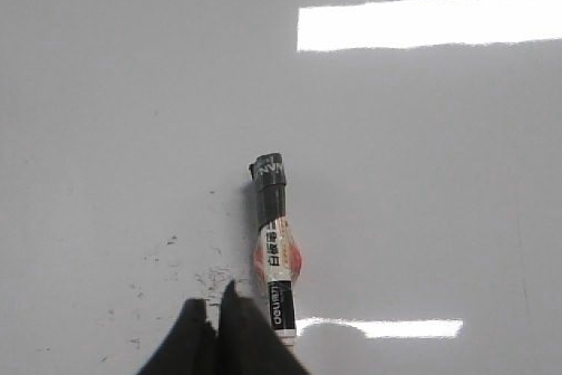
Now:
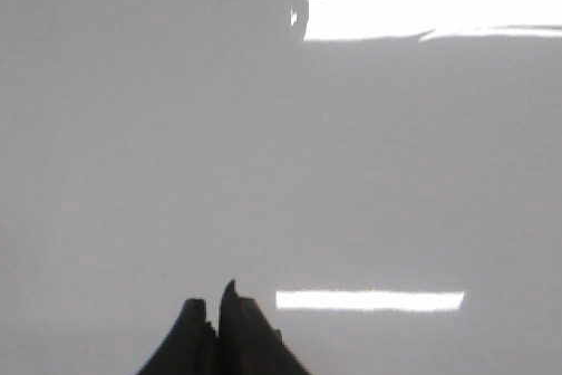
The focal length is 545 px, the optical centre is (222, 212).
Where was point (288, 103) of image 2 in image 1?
out of view
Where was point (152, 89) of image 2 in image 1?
out of view
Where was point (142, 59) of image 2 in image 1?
out of view
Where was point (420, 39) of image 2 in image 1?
out of view
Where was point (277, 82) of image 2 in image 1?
out of view
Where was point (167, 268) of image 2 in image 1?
[157, 102]
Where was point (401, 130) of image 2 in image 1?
out of view
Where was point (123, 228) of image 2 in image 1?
[109, 63]
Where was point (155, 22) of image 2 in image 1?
out of view
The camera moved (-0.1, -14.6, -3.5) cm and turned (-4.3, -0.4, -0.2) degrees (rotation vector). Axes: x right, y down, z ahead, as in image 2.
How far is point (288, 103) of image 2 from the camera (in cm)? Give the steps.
Same point in image 1: out of view, so can't triangulate
Estimated depth ≈ 42.7 cm
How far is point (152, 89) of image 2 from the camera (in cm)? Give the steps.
Same point in image 1: out of view, so can't triangulate
Estimated depth ≈ 43.5 cm
